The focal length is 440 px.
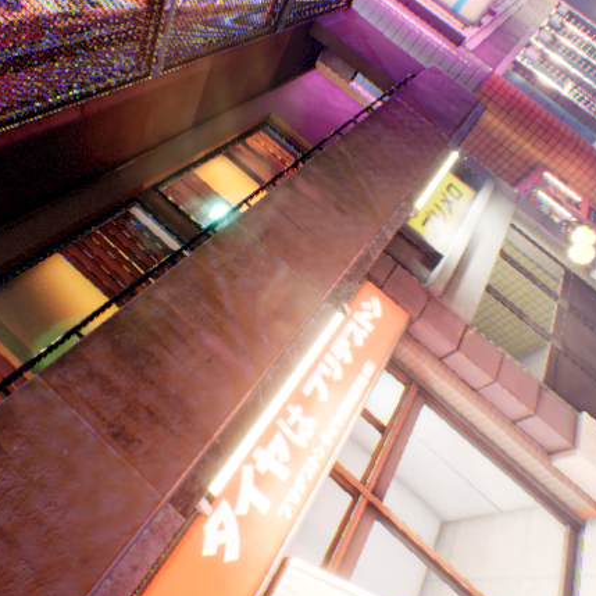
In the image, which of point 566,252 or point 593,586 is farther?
point 566,252

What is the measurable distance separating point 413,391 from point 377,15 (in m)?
9.99

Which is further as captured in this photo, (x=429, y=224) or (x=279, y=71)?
(x=279, y=71)

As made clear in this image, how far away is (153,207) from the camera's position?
17.7 feet

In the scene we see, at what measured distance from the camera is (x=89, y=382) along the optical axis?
2732mm

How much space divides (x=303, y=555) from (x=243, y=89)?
7.20 metres

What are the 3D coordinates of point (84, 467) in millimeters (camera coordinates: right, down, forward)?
(-1205, 938, 2518)

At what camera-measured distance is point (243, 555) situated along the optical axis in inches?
143

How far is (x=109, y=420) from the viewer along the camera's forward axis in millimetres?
2686

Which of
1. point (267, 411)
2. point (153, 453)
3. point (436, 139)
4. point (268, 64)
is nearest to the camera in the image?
point (153, 453)

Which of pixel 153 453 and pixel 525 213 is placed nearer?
pixel 153 453

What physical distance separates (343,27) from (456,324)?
5341mm

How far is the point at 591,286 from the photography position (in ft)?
27.2

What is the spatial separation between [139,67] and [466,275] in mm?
5007

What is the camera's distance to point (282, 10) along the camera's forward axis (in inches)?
227

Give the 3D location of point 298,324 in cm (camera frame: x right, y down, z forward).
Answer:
(-1, 20, 365)

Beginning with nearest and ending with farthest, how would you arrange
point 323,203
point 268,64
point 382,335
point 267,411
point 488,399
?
point 267,411, point 323,203, point 382,335, point 488,399, point 268,64

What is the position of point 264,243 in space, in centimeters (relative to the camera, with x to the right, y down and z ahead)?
(-31, -50, 392)

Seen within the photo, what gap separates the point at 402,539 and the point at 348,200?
3605mm

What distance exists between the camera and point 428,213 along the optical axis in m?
6.96

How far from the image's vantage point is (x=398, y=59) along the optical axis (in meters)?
7.58

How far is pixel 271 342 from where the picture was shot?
3.46m

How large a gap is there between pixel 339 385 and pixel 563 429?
304 cm
